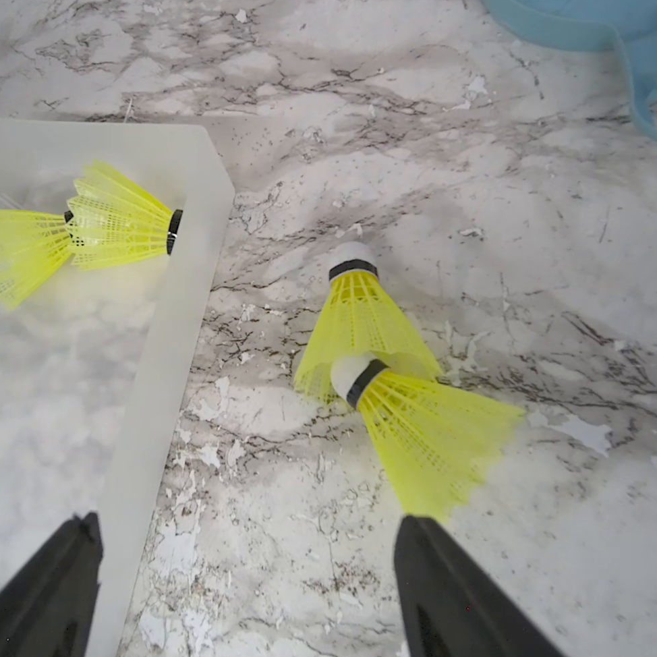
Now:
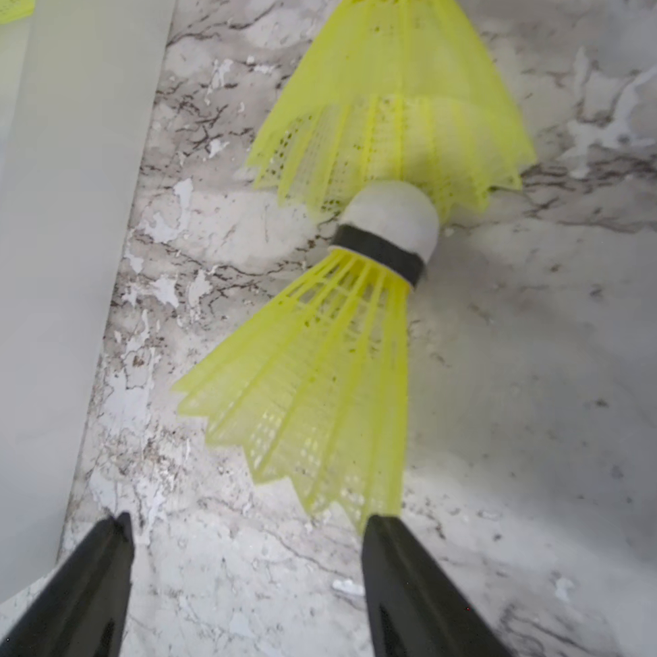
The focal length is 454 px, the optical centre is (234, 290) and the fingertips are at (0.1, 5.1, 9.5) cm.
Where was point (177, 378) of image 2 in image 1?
[220, 522]
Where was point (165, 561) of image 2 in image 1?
out of view
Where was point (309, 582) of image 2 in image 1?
out of view
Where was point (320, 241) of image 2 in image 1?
[319, 419]
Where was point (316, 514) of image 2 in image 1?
[332, 616]
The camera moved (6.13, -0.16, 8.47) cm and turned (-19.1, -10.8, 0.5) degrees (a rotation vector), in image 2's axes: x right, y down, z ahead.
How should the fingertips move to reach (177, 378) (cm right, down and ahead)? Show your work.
In image 1: (220, 522)
Lens distortion: small
Without the rotation = (220, 522) rotated by (19.1, 10.8, -0.5) degrees = (305, 355)
Shift in x = 305 - 177 = 128 px
Pixels from centre = 305 - 234 = 71 px
Depth = (focal length * move right - pixels from centre * move ahead) / shift = (454 * 6.13 - 71 * 8.47) / 128 = (2783.02 - 601.37) / 128 = 2181.65 / 128 = 17.0 cm
Right of the camera ~ -2.1 cm
Down from the camera ~ 3.0 cm
Offset = (right, down, depth) - fingertips = (-2.1, 3.0, 17.0) - (0.1, 5.1, 9.5) = (-2.2, -2.1, 7.5) cm
Is that point where the fingertips would close? no
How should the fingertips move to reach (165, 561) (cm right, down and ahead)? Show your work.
In image 1: out of view, so can't triangulate
Depth by eye ~ 17.1 cm
Right of the camera ~ -2.6 cm
Down from the camera ~ 9.5 cm
Offset = (right, down, depth) - fingertips = (-2.6, 9.5, 17.1) - (0.1, 5.1, 9.5) = (-2.7, 4.4, 7.6) cm
Is that point where the fingertips would close? no
